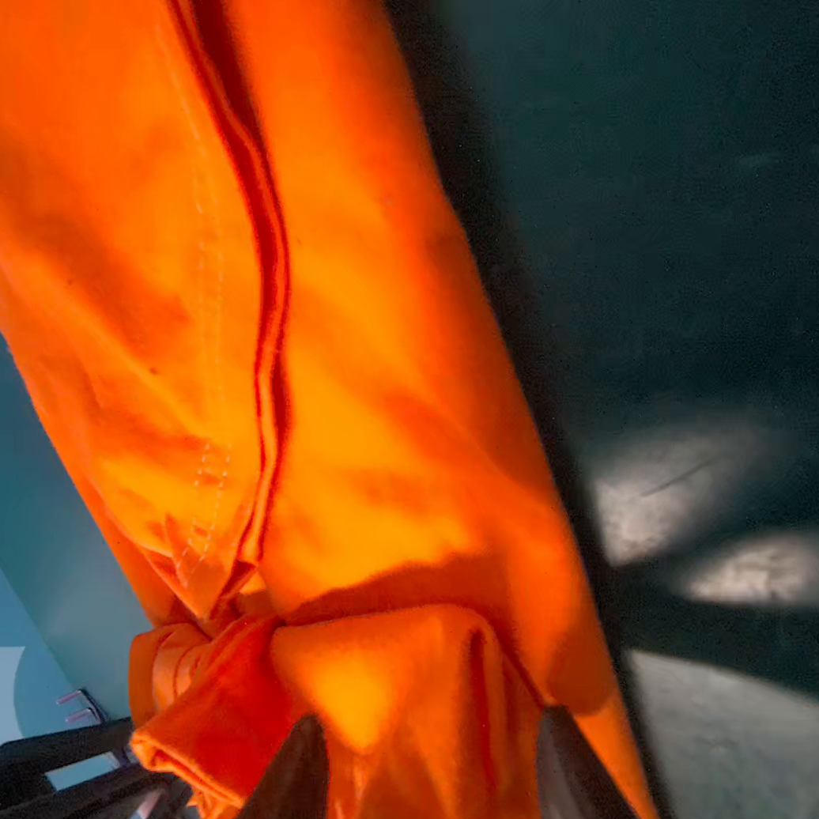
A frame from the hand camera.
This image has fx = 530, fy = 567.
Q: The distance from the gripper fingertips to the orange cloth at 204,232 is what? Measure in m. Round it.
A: 0.09 m in a straight line.
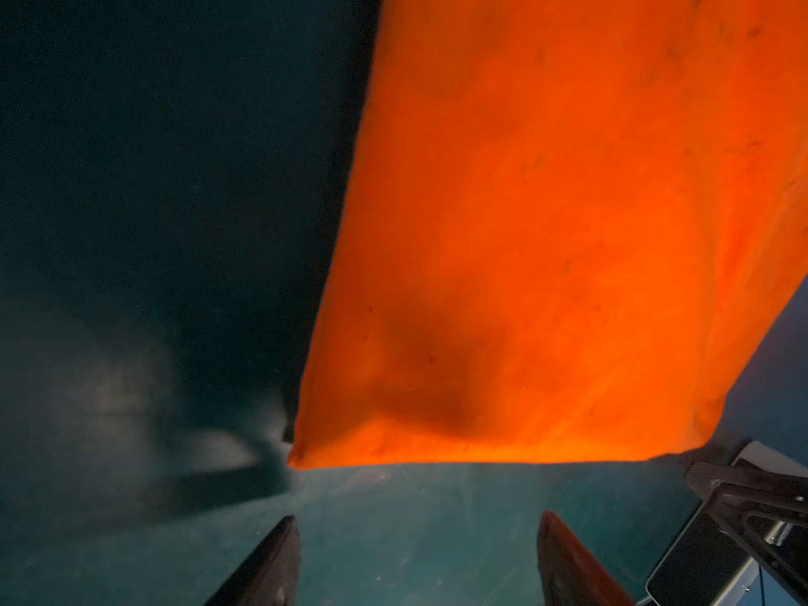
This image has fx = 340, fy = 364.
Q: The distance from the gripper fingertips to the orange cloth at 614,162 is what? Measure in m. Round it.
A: 0.10 m in a straight line.
